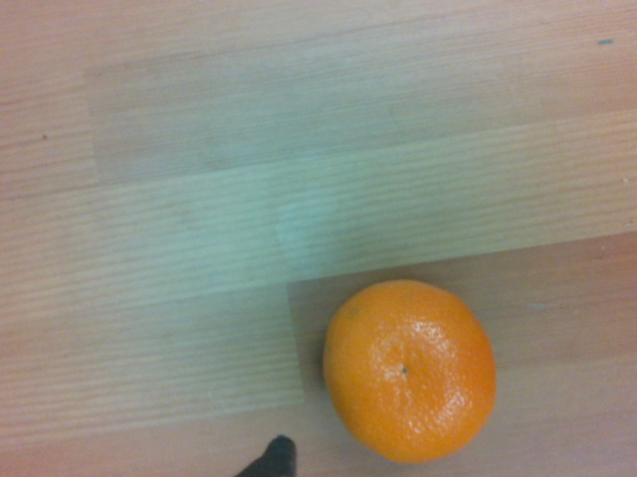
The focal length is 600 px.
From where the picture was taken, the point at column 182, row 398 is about 19 centimetres away.
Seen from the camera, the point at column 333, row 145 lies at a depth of 19 centimetres.
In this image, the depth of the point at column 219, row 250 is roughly 19 centimetres.
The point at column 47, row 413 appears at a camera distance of 19 centimetres.
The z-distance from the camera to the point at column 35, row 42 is 19 centimetres.
